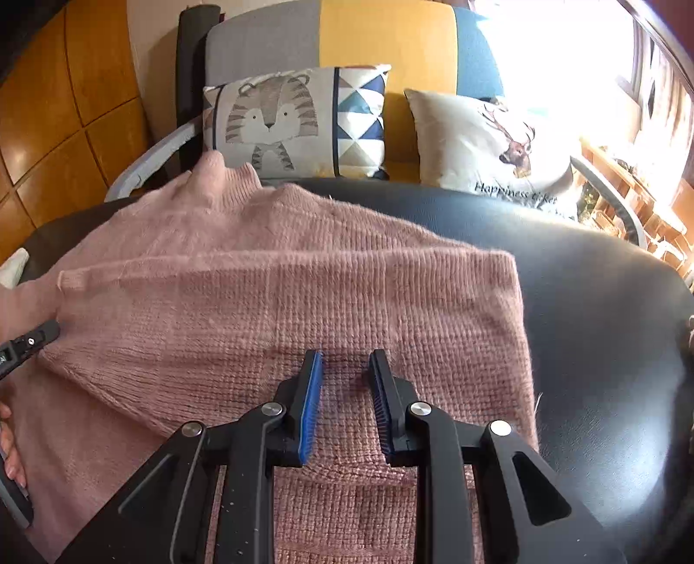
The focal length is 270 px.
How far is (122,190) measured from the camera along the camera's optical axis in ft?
1.296

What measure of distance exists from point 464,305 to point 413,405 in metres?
0.085

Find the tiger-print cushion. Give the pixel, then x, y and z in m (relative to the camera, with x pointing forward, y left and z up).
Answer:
[278,122], at (0.544, 0.155, 0.407)

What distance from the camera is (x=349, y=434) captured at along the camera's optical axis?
10.9 cm

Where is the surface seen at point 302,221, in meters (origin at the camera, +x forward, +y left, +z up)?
(0.199, 0.030, 0.052)

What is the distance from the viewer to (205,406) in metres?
0.112

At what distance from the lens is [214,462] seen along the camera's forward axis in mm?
61

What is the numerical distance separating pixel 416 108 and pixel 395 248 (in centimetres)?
57.9

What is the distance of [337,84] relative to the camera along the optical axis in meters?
0.494

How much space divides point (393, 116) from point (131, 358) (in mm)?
723

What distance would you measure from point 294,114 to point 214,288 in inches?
22.48

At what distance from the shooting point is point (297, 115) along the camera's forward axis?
0.534m

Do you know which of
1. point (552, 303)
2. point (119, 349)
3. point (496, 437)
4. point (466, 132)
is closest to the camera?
point (496, 437)

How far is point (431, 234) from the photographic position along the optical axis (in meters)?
0.189

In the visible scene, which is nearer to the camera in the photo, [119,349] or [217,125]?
[119,349]

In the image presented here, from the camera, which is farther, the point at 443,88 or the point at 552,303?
the point at 443,88

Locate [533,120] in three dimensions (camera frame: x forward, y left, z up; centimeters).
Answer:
(47.9, -53.0, 46.7)

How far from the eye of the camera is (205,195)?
0.231 metres

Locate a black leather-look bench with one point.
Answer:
(607, 313)
